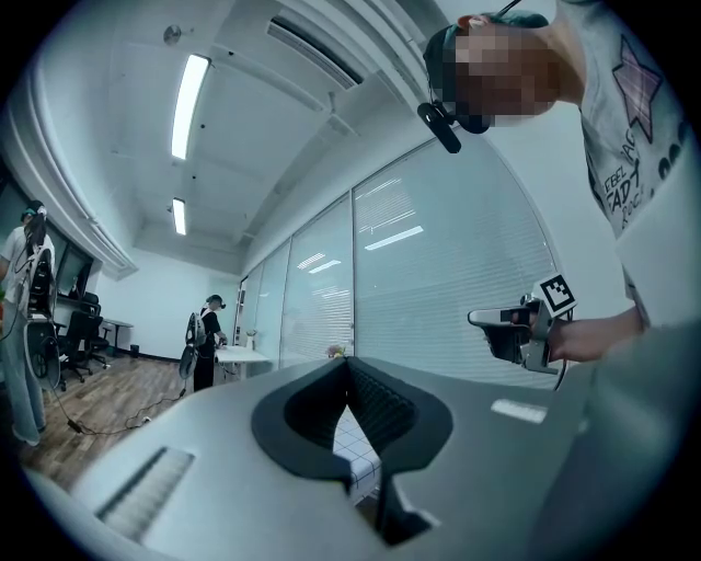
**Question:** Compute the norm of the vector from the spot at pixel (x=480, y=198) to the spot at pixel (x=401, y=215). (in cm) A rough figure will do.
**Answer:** approximately 48cm

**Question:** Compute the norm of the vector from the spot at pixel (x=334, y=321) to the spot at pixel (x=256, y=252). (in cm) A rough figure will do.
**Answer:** approximately 312cm

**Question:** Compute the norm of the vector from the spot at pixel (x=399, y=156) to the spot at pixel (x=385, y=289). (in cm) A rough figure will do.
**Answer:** approximately 109cm

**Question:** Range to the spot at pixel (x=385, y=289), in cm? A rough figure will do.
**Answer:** approximately 98cm

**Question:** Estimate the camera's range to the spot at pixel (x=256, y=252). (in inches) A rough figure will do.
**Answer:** approximately 136in

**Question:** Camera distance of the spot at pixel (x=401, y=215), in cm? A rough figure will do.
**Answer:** approximately 102cm

